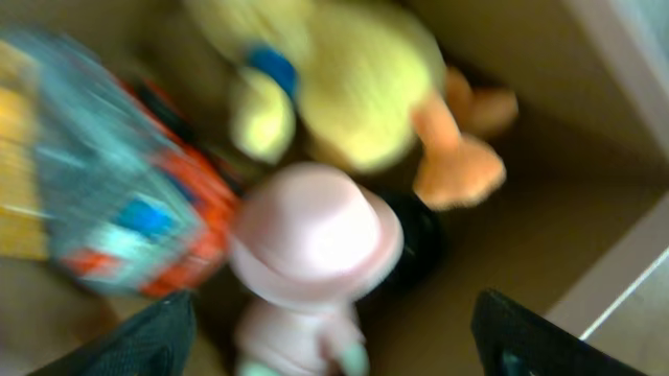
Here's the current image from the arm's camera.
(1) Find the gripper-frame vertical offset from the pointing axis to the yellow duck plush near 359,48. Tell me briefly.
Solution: The gripper should go 6.3 cm up.
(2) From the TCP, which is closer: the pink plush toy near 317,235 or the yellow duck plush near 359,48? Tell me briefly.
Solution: The pink plush toy is nearer.
